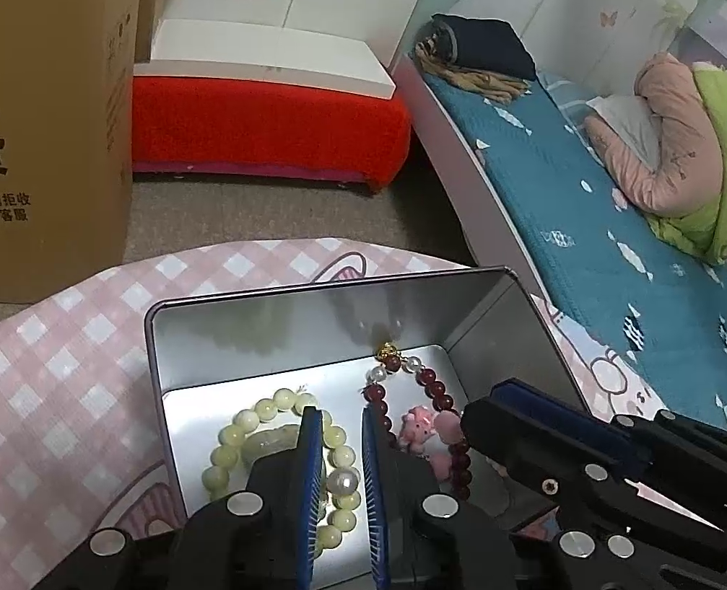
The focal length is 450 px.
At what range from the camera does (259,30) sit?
3.688 ft

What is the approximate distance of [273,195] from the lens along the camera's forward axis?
1292mm

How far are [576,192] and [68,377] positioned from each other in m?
1.184

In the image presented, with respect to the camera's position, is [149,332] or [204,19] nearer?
[149,332]

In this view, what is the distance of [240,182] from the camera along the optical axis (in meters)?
1.273

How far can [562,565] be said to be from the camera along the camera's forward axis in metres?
0.060

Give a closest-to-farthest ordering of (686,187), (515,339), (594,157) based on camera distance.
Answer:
(515,339), (686,187), (594,157)

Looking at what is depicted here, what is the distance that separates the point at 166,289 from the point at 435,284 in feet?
0.411

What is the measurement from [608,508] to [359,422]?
0.121 m

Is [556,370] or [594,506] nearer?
[594,506]

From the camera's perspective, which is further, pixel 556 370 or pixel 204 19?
pixel 204 19

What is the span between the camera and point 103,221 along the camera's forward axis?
749mm

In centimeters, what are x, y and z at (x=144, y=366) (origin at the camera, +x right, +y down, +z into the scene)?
(-9.4, 3.0, 17.5)

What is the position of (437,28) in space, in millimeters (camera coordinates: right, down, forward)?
(224, -790, 1143)

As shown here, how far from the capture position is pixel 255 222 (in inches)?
47.55

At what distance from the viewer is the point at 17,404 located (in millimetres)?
141

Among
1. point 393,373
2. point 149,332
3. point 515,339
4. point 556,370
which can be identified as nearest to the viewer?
point 149,332

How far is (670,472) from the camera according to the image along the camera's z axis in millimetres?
116

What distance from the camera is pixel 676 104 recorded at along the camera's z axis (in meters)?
1.053

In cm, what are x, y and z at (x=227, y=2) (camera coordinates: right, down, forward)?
(-38.9, -86.9, 107.0)

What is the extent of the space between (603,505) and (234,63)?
1129 millimetres

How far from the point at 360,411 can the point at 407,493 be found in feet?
0.372

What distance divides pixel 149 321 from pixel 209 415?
6.8 centimetres
